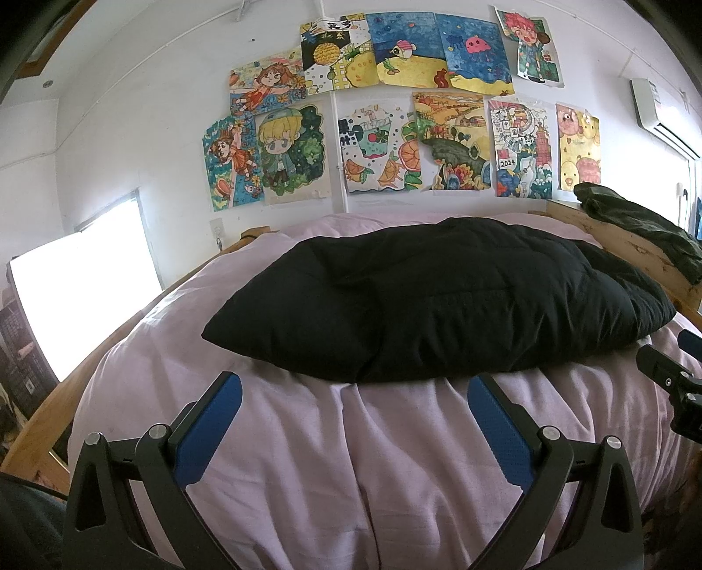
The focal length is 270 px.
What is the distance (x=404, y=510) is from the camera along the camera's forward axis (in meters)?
0.130

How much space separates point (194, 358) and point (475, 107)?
1.011 meters

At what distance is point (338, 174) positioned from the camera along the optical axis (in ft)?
2.770

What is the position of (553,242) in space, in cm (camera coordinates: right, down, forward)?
(22.6, -5.8, 23.6)

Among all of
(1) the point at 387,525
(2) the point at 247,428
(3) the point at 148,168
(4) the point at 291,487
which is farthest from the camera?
(3) the point at 148,168

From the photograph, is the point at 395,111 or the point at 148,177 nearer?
the point at 395,111

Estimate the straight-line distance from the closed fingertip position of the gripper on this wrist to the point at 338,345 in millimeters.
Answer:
60

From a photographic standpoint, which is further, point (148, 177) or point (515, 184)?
point (148, 177)

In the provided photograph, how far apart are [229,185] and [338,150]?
43.6cm

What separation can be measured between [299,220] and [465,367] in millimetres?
856

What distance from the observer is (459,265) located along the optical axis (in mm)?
203

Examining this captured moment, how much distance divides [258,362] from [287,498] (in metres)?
0.126

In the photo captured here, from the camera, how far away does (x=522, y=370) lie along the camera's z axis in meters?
0.209

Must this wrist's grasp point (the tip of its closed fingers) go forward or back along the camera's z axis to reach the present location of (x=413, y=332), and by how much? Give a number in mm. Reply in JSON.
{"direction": "forward", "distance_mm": 53}

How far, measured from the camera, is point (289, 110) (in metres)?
0.754

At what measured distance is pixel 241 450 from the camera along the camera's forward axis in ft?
0.552

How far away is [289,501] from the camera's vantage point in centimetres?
14.1

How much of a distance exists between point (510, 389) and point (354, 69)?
942 millimetres

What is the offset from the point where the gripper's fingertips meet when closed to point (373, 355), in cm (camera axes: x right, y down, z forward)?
(1.6, 0.9, 5.6)

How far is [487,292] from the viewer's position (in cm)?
18.3

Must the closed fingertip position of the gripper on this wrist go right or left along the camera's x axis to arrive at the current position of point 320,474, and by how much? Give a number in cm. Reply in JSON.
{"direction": "left", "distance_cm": 2.1}

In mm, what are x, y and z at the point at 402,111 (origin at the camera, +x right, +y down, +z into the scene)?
(166, -603, 727)

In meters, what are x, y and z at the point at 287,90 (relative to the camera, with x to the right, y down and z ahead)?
(-0.222, -0.704, 0.713)

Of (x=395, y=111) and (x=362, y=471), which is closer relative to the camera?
(x=362, y=471)

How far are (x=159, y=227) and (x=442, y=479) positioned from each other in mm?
1376

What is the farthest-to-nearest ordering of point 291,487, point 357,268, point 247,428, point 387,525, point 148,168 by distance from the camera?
point 148,168 → point 357,268 → point 247,428 → point 291,487 → point 387,525

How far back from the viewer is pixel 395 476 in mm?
151
